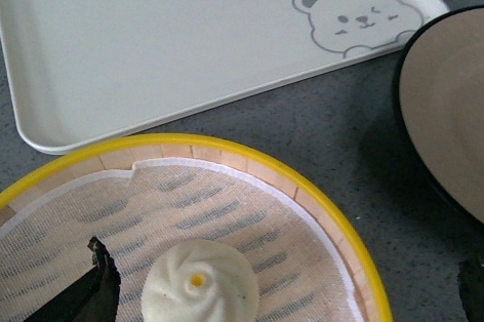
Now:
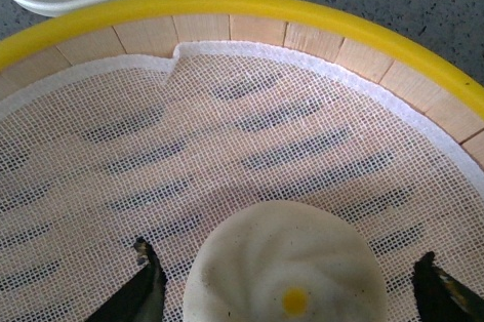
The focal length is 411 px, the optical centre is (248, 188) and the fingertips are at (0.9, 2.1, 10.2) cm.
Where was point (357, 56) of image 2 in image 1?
[230, 159]
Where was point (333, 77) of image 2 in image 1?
[223, 172]
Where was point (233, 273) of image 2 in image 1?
[166, 273]
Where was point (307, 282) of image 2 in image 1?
[203, 270]
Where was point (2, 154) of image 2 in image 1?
[31, 232]
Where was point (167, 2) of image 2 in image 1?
[128, 142]
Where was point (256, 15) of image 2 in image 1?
[174, 144]
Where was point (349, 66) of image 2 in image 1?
[229, 164]
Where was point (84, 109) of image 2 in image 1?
[80, 203]
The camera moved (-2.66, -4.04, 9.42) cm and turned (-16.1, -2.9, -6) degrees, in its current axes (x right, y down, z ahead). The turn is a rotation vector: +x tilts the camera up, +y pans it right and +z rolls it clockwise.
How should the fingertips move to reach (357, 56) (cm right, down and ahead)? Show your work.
Same point in image 1: (230, 159)
Lens distortion: small
Corrected for the turn = (230, 159) rotated by (16.1, 2.9, 6) degrees = (260, 37)
Parallax in x = 260 − 357 = -97 px
Pixels from centre = 260 − 248 = 12 px
Depth = (focal length × move right − pixels from centre × move ahead) / parallax = (411 × (-2.66) − 12 × 9.42) / (-97) = (-1093.26 − 113.04) / (-97) = -1206.3 / (-97) = 12.4 cm
Right of the camera = (x − centre x) × depth / focal length = (357 − 248) × 12.4 / 411 = 3.3 cm
Down from the camera = (y − centre y) × depth / focal length = (56 − 188) × 12.4 / 411 = -4.0 cm
From the fingertips = (right, down, depth) − fingertips = (3.3, -4.0, 12.4) − (0.9, 2.1, 10.2) = (2.4, -6.1, 2.2) cm
If I closed now, would that point be between the fingertips? no
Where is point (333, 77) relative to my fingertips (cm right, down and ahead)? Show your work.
Same point in image 1: (223, 172)
Lens distortion: small
Corrected for the turn = (223, 172) rotated by (16.1, 2.9, 6) degrees = (251, 51)
Parallax in x = 251 − 333 = -82 px
Pixels from centre = 251 − 248 = 3 px
Depth = (focal length × move right − pixels from centre × move ahead) / parallax = (411 × (-2.66) − 3 × 9.42) / (-82) = (-1093.26 − 28.26) / (-82) = -1121.52 / (-82) = 13.7 cm
Right of the camera = (x − centre x) × depth / focal length = (333 − 248) × 13.7 / 411 = 2.8 cm
Down from the camera = (y − centre y) × depth / focal length = (77 − 188) × 13.7 / 411 = -3.7 cm
From the fingertips = (right, down, depth) − fingertips = (2.8, -3.7, 13.7) − (0.9, 2.1, 10.2) = (1.9, -5.8, 3.5) cm
If I closed now, would that point be between the fingertips? no
